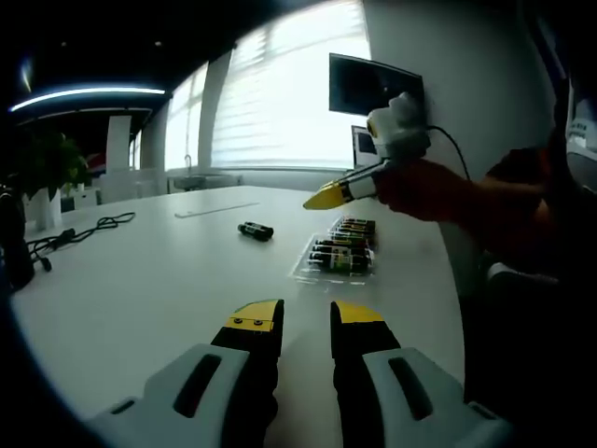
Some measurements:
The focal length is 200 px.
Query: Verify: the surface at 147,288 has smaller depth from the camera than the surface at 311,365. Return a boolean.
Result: false
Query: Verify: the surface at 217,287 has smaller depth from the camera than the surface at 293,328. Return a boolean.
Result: false
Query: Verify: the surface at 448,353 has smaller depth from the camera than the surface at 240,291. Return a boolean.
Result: true
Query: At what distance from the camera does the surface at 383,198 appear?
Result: 9.3 inches
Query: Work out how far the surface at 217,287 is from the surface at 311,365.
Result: 5.9 inches
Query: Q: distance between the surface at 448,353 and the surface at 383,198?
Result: 7.6 inches
